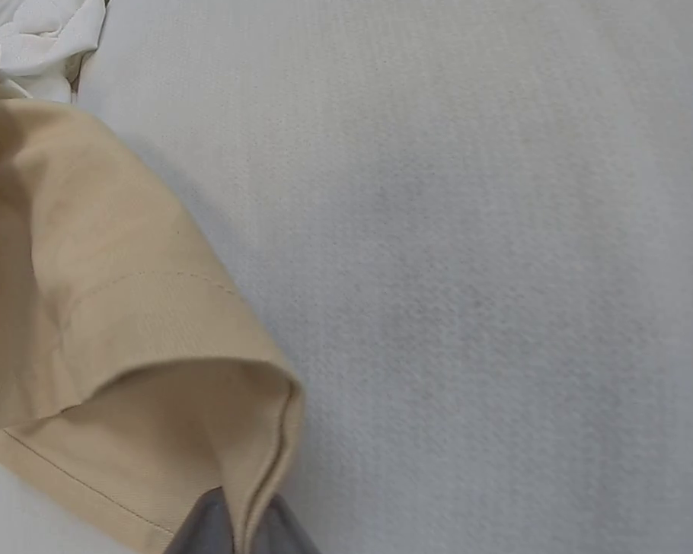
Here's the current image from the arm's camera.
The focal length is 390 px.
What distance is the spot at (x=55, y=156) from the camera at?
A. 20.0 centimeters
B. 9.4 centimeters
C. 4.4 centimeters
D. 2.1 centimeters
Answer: B. 9.4 centimeters
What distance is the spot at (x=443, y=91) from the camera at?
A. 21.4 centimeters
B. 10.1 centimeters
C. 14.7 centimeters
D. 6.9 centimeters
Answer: B. 10.1 centimeters
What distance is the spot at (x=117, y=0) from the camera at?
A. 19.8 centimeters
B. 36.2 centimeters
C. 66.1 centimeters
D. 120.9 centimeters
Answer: A. 19.8 centimeters
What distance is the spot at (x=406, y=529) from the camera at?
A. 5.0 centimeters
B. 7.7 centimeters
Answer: B. 7.7 centimeters
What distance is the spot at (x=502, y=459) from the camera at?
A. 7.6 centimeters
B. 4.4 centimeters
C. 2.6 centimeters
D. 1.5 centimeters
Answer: A. 7.6 centimeters
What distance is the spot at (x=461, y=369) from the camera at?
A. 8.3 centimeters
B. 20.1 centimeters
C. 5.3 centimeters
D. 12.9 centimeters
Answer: A. 8.3 centimeters
